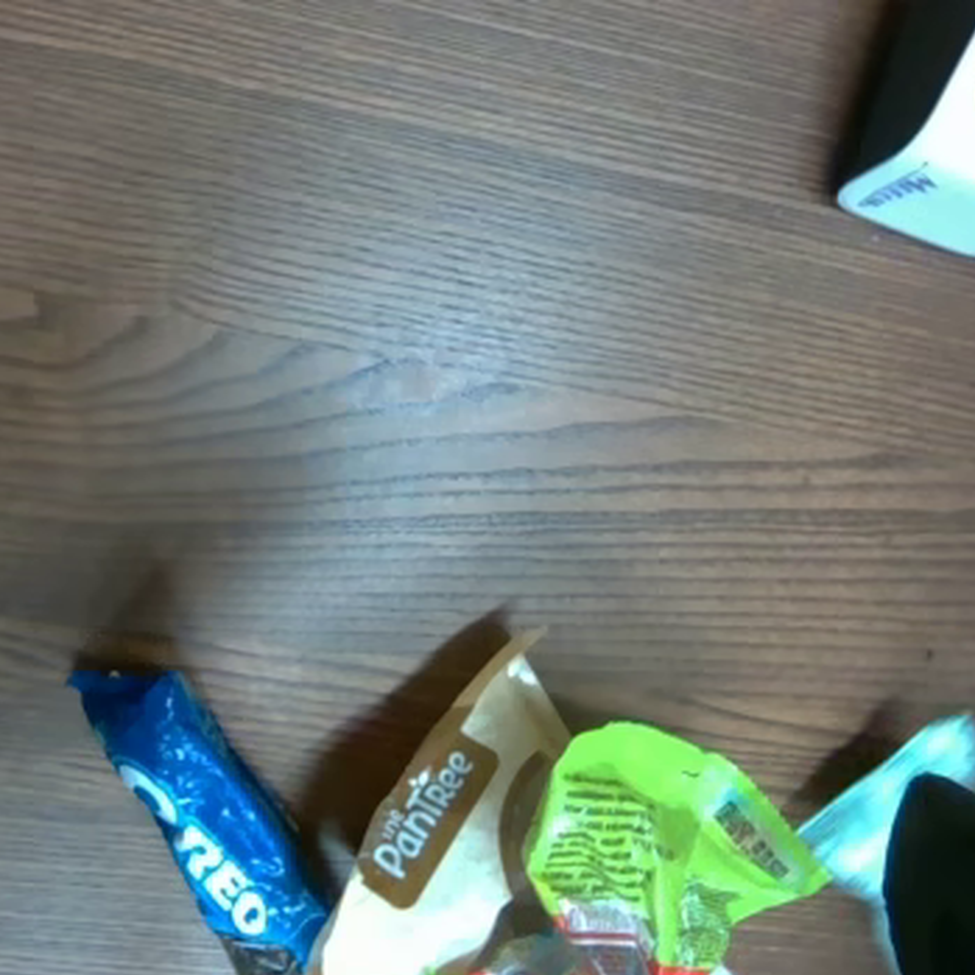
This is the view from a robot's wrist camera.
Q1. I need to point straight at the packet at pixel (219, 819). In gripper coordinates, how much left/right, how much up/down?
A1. left 0.063m; down 0.174m

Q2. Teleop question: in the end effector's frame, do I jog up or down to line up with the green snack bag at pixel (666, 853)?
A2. down

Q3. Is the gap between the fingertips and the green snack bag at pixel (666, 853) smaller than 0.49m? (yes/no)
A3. yes

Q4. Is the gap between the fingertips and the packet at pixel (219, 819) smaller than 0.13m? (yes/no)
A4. no

